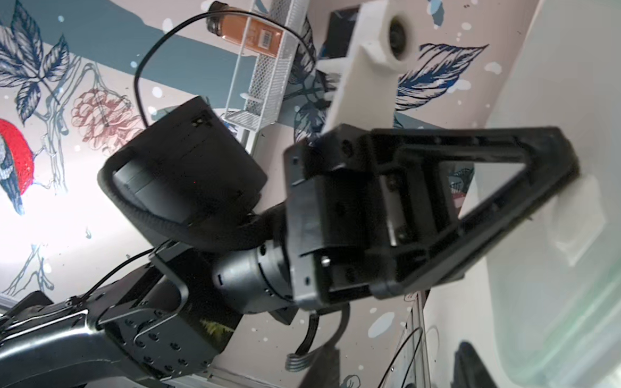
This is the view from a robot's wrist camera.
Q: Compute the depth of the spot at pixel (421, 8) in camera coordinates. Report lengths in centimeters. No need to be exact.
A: 51 centimeters
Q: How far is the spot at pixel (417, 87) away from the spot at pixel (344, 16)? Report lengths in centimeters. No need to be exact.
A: 40 centimeters
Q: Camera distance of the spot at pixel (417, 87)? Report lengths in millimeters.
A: 554 millimeters
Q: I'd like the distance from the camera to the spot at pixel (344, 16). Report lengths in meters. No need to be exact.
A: 0.19 meters
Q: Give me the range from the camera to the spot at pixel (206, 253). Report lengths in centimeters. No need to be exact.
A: 22 centimeters
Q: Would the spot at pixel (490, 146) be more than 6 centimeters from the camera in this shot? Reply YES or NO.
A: YES
